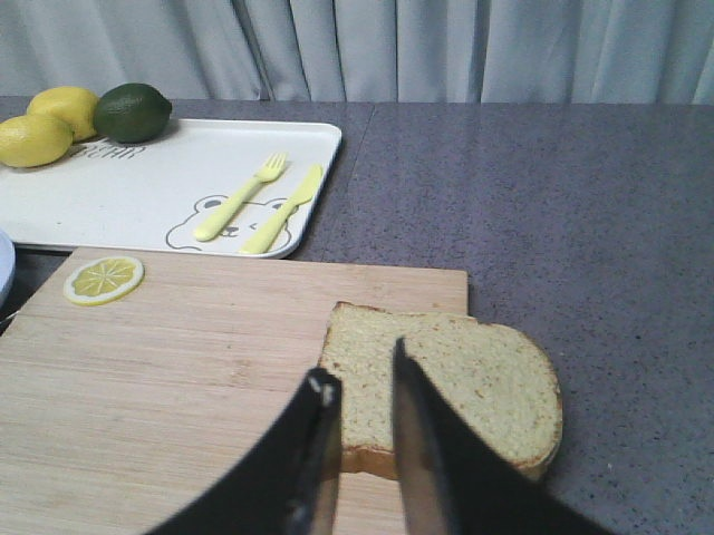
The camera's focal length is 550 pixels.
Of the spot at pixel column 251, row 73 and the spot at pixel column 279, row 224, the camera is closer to the spot at pixel column 279, row 224.
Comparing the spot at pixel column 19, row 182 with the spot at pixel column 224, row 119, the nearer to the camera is the spot at pixel column 19, row 182.
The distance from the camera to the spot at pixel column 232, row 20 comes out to 69.0 centimeters.
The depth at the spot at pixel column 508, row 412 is 29.8 centimeters.
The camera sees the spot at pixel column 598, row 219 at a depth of 49.4 centimeters.
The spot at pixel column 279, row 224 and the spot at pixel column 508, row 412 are 27.6 centimeters apart.
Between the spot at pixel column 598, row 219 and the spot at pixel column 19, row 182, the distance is 58.8 centimeters.
